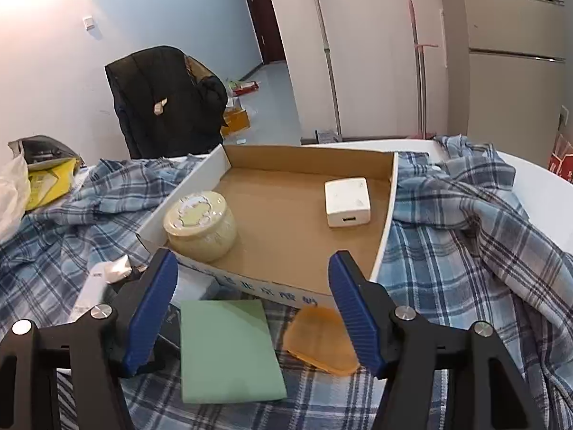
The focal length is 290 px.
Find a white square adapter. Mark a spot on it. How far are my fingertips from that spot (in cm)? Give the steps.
Where the fingertips would meet: at (252, 259), depth ~ 12.9 cm
White square adapter: at (347, 197), depth ~ 28.5 cm
Ahead = object depth - fingertip depth = 28.5 - 12.9 = 15.6 cm
Right of the fingertips ~ 9.8 cm
Down from the fingertips ~ -1.8 cm
Total distance = sqrt(ahead**2 + right**2 + down**2) = sqrt(15.6**2 + 9.8**2 + (-1.8)**2) = 18.5 cm
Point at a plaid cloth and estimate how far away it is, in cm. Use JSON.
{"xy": [466, 257], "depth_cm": 20.1}
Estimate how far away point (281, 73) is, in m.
3.680
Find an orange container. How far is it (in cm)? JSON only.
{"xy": [316, 336], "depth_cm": 18.3}
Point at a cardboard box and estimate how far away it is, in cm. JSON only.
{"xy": [273, 188], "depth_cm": 36.1}
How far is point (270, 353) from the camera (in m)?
0.188
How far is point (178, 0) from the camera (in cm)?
251.1
